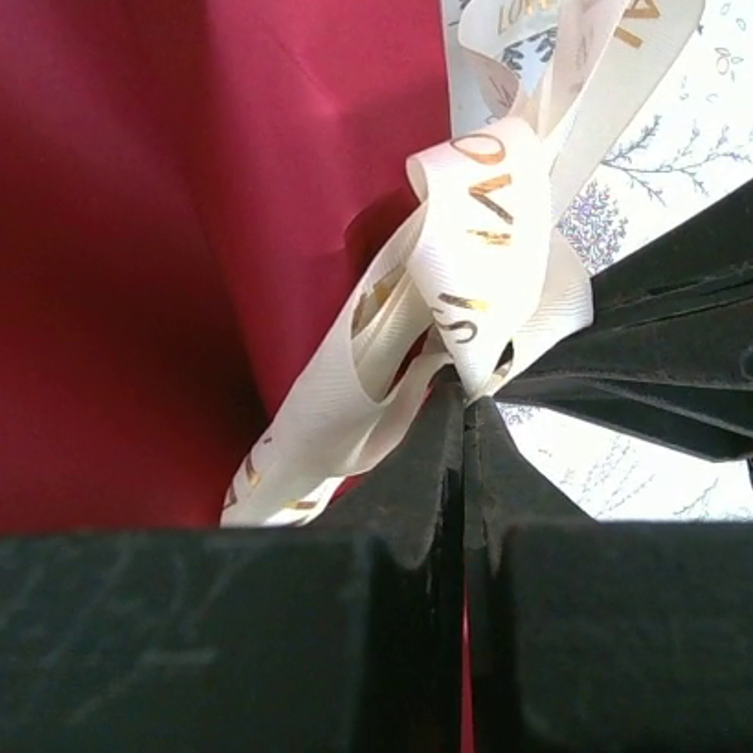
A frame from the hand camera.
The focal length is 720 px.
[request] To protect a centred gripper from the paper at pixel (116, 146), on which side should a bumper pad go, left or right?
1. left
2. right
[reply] 1
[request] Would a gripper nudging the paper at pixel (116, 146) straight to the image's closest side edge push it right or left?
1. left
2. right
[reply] 1
